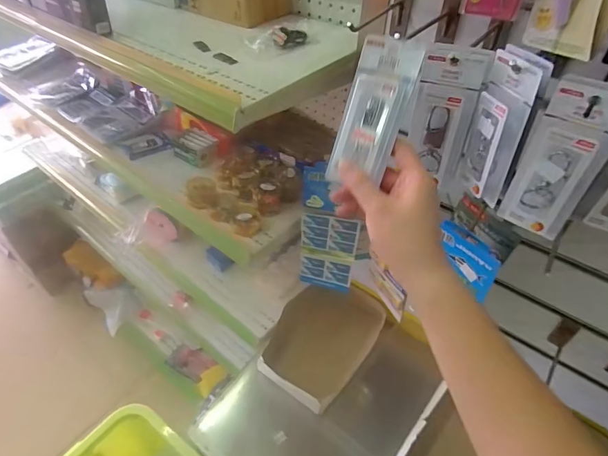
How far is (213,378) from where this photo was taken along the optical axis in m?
1.41

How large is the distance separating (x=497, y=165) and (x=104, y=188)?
117.0cm

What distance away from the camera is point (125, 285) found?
159.9 centimetres

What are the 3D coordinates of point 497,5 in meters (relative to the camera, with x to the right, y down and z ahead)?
(0.175, -0.203, 0.362)

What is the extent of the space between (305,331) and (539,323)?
0.45m

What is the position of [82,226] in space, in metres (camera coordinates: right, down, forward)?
(-0.889, -0.007, 1.523)

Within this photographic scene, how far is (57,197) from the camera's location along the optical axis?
1678 millimetres

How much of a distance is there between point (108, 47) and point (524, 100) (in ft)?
2.07

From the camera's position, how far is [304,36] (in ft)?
2.10

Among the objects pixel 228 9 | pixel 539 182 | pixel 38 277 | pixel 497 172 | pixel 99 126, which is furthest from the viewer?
pixel 38 277

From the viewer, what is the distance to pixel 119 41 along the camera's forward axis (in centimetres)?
65.8

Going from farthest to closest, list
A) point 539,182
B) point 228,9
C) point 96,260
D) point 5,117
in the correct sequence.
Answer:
point 5,117, point 96,260, point 228,9, point 539,182

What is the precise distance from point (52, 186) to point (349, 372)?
1516mm

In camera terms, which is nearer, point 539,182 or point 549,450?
point 549,450

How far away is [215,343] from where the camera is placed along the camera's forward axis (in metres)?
1.22

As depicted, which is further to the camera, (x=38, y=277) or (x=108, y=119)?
(x=38, y=277)

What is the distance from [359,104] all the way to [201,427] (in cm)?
66.5

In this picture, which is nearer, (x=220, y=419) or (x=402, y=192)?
(x=402, y=192)

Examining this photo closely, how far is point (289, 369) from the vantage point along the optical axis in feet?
2.71

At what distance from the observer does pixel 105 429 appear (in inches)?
29.85

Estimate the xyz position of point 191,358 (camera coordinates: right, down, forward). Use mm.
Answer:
(-423, 483, 1456)

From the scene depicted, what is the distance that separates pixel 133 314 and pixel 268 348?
0.99m

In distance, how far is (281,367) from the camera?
82.7cm
